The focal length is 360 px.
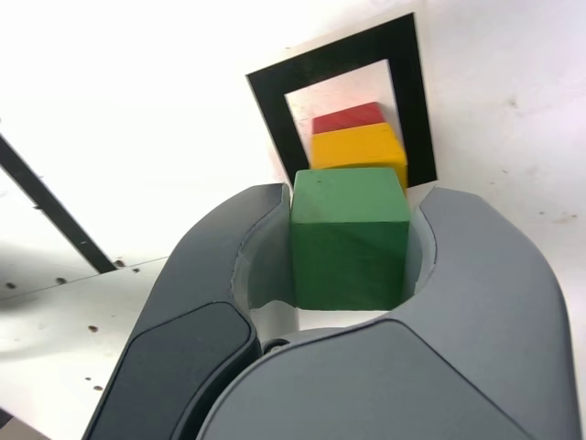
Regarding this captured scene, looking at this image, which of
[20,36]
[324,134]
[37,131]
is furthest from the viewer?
[37,131]

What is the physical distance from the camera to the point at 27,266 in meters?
0.31

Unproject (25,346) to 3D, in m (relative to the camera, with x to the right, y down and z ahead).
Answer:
(-0.284, 0.134, 0.379)

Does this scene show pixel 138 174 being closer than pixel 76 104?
No

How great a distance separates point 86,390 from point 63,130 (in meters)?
0.34

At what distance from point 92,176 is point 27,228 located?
0.280ft

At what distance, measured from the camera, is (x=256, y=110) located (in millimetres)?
221

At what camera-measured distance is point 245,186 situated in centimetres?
25.4

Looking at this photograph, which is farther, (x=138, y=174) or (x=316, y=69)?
(x=138, y=174)

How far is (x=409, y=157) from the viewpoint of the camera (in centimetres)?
23.6

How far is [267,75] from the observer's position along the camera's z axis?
0.21 meters

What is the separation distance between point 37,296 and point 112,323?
0.07 metres

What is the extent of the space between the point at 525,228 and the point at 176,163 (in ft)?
0.85

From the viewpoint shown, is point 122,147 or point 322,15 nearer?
point 322,15

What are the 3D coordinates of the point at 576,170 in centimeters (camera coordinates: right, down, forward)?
(19.1, -3.4, 23.6)

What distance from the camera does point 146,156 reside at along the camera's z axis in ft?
0.80

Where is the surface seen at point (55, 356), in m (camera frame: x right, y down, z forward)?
(-0.258, 0.149, 0.389)

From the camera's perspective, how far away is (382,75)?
207mm

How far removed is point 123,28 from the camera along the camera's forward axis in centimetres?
19.8

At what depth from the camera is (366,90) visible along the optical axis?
0.21m

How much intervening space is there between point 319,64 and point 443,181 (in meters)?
0.12

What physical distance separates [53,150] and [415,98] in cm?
24.0

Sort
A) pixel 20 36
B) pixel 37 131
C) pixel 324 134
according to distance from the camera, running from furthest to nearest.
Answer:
pixel 37 131
pixel 20 36
pixel 324 134
